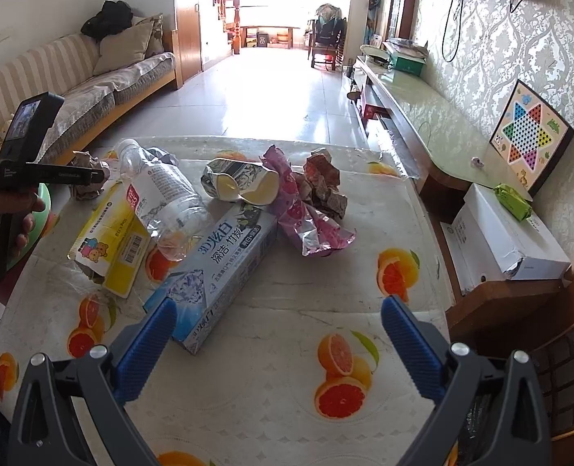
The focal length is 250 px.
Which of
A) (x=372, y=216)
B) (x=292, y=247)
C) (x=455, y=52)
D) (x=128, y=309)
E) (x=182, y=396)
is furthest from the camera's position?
(x=455, y=52)

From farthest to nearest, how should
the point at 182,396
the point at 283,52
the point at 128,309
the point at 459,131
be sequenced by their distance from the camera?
1. the point at 283,52
2. the point at 459,131
3. the point at 128,309
4. the point at 182,396

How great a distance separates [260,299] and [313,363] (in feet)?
0.241

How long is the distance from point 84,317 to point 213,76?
257.5cm

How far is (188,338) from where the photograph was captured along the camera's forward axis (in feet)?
0.524

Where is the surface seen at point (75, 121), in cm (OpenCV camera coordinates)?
(-102.9, -53.6, 80.8)

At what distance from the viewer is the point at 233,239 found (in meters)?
0.217

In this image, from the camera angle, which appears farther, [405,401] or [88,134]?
[88,134]

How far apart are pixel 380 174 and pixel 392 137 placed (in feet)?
1.877

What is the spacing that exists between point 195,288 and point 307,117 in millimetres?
1524

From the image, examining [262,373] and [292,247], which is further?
[292,247]

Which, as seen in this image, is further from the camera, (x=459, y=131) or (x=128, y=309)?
(x=459, y=131)

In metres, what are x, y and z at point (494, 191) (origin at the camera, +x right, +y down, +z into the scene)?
(0.499, -0.094, 0.445)

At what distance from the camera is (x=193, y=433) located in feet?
0.445

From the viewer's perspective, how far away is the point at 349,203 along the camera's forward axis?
310mm

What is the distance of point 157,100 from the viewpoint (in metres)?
1.642

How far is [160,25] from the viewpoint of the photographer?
1.305 meters

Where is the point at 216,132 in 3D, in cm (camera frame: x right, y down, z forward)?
(-38.8, -55.6, 128.1)

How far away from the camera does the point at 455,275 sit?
1.495 ft

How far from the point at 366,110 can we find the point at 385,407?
3.857ft

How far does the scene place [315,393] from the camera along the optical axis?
16.7 cm

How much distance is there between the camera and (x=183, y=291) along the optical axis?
0.180 metres

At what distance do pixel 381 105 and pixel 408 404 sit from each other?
115.2 cm
